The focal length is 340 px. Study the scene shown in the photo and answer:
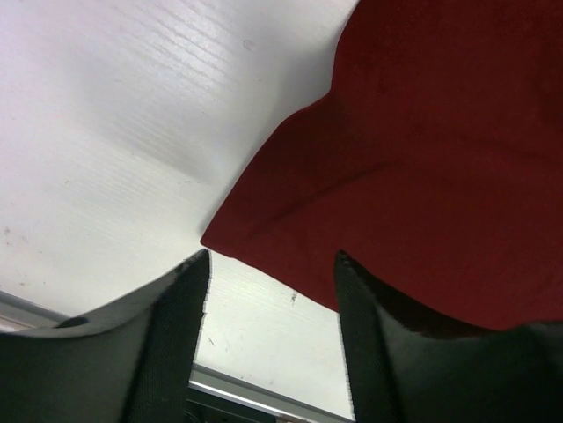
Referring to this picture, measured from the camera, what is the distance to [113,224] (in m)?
0.190

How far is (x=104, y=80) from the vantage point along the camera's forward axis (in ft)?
0.471

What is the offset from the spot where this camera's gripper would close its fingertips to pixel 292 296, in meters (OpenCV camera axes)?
(0.012, 0.029, 0.074)

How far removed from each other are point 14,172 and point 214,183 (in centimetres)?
10.2

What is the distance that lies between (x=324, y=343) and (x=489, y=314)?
4.53 inches

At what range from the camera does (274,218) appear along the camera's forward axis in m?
0.184

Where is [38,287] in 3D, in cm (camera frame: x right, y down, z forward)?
(-16.5, 4.8, 22.4)

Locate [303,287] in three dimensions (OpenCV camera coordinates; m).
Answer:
(0.010, 0.046, 0.215)

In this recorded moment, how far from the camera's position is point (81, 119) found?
154 mm

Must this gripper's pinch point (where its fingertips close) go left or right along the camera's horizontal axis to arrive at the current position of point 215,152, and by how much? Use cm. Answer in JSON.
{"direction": "left", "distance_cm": 2.6}

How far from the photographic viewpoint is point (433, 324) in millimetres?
72

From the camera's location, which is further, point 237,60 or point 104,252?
point 104,252

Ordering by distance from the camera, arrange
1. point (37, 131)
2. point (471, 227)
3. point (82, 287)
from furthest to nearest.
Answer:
point (82, 287), point (471, 227), point (37, 131)

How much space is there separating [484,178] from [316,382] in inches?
8.43

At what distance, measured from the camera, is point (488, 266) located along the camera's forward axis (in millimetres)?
202

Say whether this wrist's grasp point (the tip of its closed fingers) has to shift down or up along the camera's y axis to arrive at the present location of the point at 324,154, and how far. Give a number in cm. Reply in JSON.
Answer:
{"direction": "up", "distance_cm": 5.2}

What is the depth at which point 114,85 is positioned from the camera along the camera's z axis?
145 millimetres

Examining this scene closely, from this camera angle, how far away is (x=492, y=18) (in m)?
0.125

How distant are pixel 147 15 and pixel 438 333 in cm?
14.3

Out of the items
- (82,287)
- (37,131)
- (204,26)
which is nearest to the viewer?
(204,26)

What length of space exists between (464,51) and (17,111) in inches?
7.58

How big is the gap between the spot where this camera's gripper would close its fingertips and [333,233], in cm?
5.5

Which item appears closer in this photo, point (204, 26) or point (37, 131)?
point (204, 26)

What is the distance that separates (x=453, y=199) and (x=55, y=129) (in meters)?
0.195

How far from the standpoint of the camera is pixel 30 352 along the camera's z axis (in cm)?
4.5

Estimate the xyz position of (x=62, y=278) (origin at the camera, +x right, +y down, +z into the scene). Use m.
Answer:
(-0.144, 0.041, 0.218)

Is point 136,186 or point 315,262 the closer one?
point 136,186
